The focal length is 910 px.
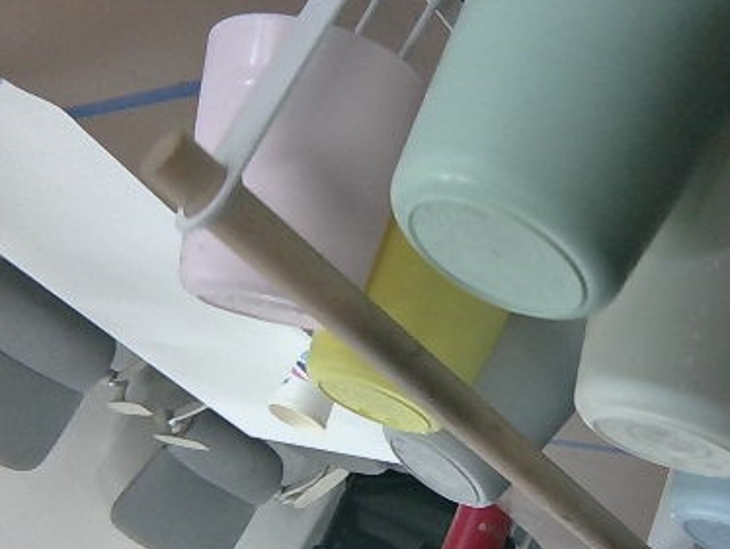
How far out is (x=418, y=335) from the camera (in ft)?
1.006

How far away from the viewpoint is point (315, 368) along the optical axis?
32.3 cm

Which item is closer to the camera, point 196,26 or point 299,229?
point 299,229

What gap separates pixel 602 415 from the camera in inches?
9.52

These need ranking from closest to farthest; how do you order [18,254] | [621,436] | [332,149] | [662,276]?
[662,276] < [621,436] < [332,149] < [18,254]

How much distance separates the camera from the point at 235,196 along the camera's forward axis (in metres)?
0.212

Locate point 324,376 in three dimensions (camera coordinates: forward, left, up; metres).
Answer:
(0.321, 0.014, -0.036)

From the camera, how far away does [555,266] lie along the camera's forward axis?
0.633ft

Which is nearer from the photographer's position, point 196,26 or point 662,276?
point 662,276

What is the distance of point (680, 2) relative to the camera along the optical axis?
0.190 metres

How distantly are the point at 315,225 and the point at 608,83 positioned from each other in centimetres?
11.3

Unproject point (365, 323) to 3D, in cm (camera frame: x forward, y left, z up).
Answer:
(23.5, 0.0, -1.3)

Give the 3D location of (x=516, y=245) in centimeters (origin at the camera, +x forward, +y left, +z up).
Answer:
(19.3, -3.2, 0.6)

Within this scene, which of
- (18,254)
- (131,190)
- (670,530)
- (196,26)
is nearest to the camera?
(670,530)

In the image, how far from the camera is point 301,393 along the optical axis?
1.014m

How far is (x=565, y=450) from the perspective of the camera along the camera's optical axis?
74.7 centimetres

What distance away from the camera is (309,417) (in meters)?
1.012

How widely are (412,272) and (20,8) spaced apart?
0.322 m

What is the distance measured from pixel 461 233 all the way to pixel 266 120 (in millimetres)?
58

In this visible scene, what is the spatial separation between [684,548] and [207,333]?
0.959 m

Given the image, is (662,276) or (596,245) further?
(662,276)

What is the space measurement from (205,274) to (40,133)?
694 millimetres

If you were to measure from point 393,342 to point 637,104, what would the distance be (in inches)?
3.57
